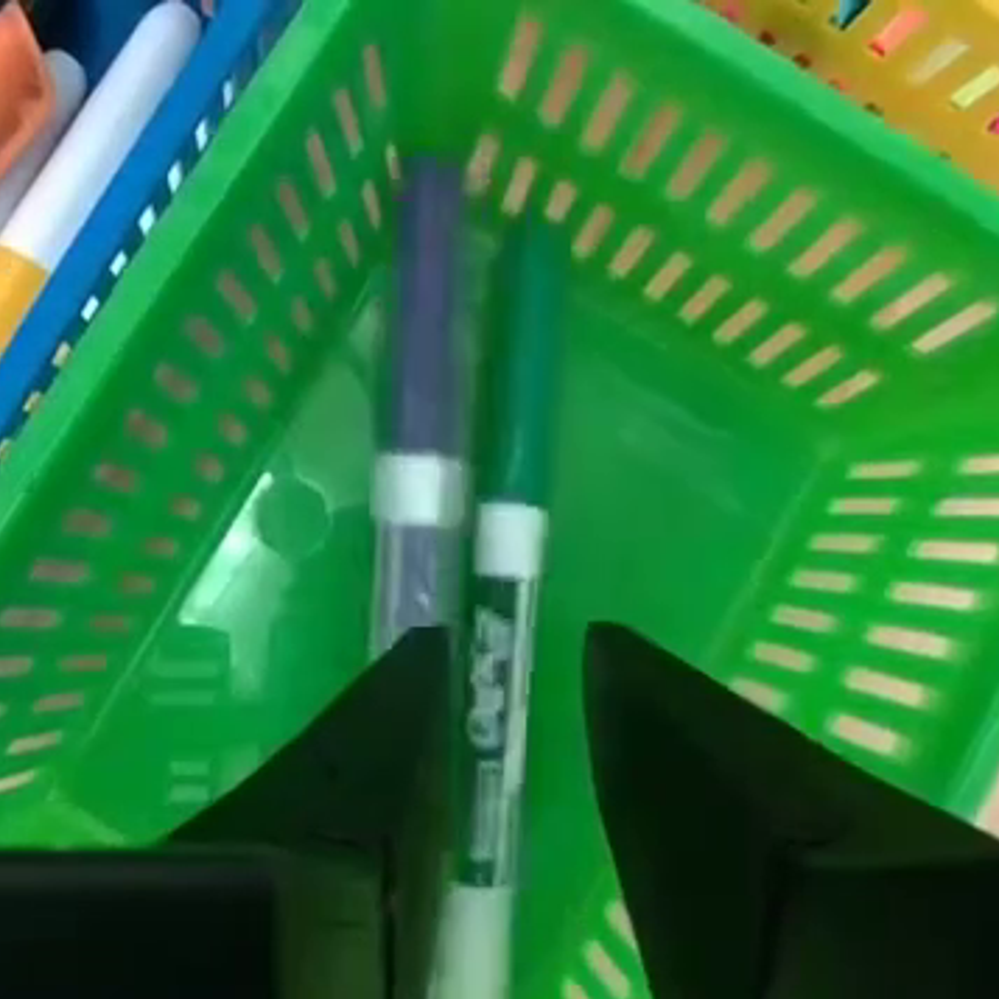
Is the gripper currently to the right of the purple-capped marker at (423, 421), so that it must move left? Yes
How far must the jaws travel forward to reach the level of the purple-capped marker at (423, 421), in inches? 1.7 in
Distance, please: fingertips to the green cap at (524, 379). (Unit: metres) 0.055 m
